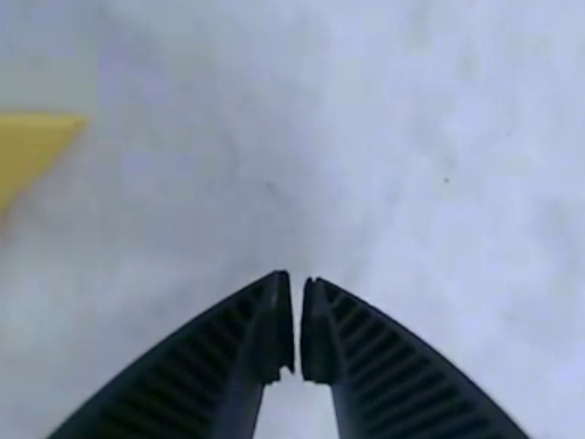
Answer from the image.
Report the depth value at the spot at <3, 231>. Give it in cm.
12.8 centimetres.

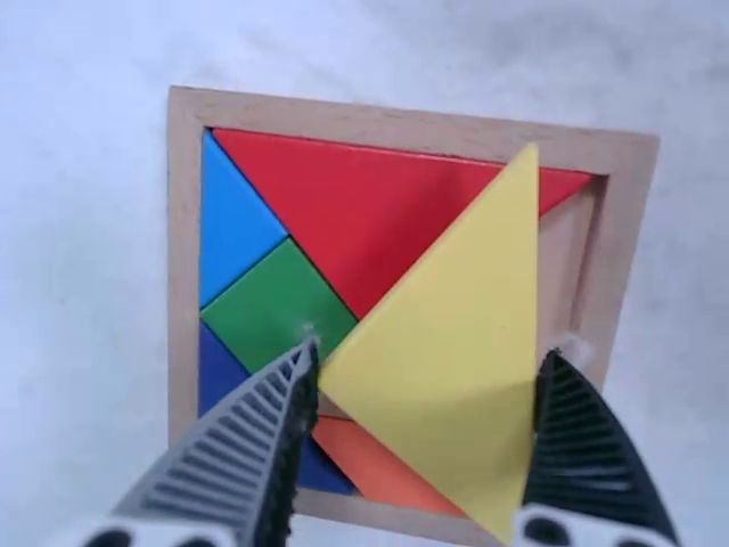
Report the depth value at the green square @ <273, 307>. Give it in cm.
14.3 centimetres.

